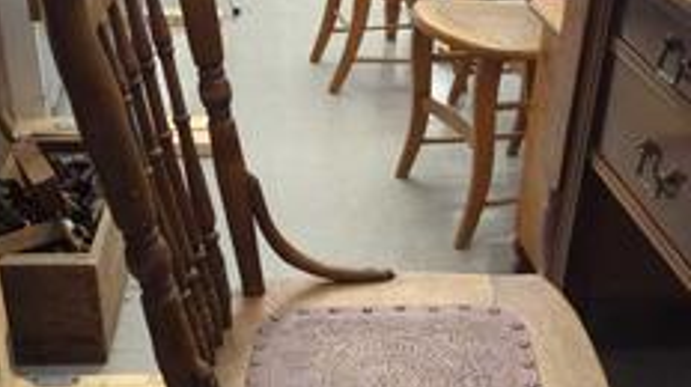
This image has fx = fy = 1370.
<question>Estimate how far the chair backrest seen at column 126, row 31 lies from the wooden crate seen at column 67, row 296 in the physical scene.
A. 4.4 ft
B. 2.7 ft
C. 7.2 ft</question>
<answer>B</answer>
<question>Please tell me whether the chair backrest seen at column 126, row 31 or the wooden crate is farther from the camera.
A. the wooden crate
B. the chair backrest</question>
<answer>A</answer>
